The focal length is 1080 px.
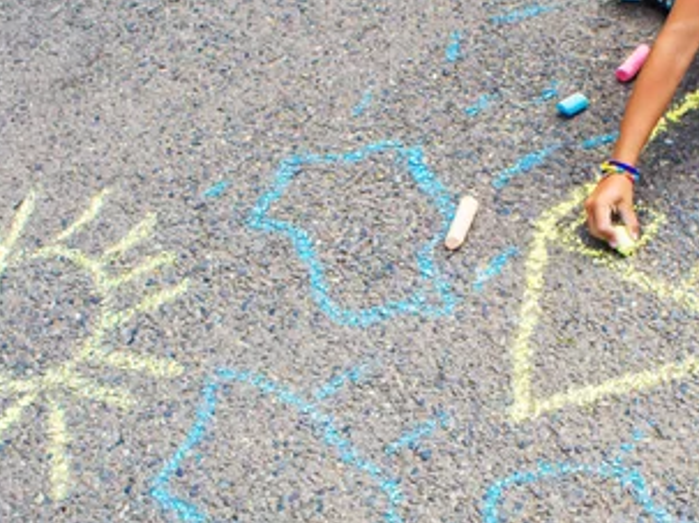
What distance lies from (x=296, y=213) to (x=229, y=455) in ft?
2.29

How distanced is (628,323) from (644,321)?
4 centimetres

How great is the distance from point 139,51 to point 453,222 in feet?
4.05

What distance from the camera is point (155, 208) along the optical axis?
2.82 metres

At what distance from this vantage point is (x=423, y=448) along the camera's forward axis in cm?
222

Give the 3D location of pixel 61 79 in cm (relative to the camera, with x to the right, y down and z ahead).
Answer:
(-84, -53, 327)

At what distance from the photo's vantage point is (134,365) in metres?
2.49

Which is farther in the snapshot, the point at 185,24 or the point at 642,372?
the point at 185,24

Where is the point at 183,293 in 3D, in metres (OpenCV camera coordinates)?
(-0.39, 0.08, 2.61)

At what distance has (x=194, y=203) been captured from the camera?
2807 millimetres

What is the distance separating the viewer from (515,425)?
222 centimetres

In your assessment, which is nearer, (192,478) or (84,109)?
(192,478)

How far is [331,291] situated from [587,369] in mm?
635

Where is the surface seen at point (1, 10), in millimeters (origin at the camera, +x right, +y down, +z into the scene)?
(-1101, -800, 3578)

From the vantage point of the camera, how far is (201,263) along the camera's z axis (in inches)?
105

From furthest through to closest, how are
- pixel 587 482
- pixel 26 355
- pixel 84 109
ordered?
pixel 84 109
pixel 26 355
pixel 587 482

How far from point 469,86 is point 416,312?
2.64 ft

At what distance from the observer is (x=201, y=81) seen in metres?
3.15

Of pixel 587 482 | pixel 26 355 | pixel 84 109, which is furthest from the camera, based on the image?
pixel 84 109

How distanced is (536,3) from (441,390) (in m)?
1.42

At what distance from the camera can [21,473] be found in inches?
92.5

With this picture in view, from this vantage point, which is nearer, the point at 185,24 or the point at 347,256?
the point at 347,256

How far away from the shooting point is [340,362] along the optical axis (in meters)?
2.40
